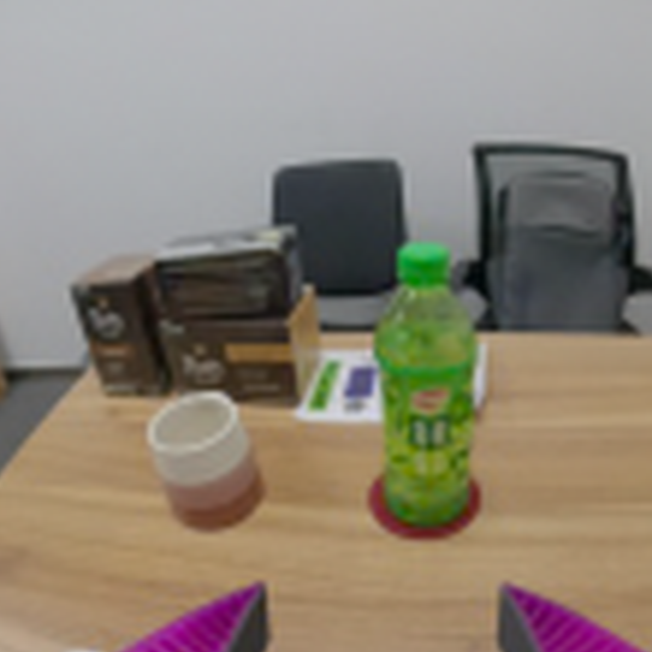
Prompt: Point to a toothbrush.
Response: I can't spot any toothbrush.

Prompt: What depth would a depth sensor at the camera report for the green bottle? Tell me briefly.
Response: The camera is 30.7 cm from the green bottle.

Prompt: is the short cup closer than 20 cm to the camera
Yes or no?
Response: no

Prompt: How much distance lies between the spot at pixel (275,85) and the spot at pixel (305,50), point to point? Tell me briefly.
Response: Approximately 14.8 cm.

